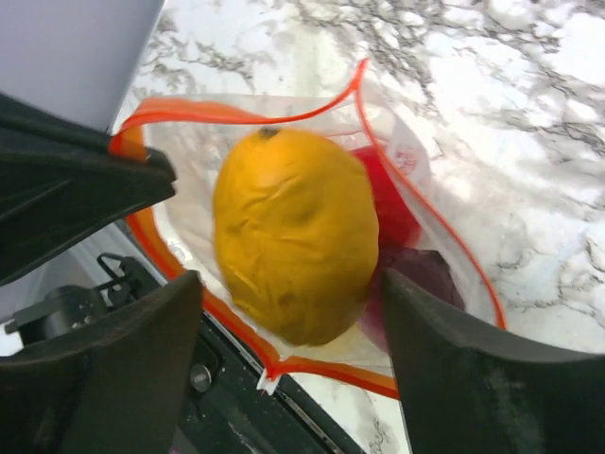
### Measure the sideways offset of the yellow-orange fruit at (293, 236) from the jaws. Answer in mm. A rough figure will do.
From here, 2 mm to the right.

